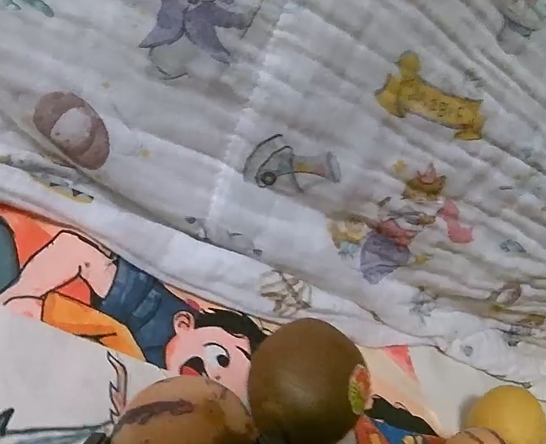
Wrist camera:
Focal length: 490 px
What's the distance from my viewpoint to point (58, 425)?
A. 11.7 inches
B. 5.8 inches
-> B. 5.8 inches
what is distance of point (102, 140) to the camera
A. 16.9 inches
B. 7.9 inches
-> B. 7.9 inches
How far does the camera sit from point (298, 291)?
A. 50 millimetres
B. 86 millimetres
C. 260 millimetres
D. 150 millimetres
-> C. 260 millimetres
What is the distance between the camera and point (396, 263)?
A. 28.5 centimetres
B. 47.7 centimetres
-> A. 28.5 centimetres
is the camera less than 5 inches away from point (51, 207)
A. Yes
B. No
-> B. No
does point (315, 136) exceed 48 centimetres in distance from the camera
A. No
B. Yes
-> A. No
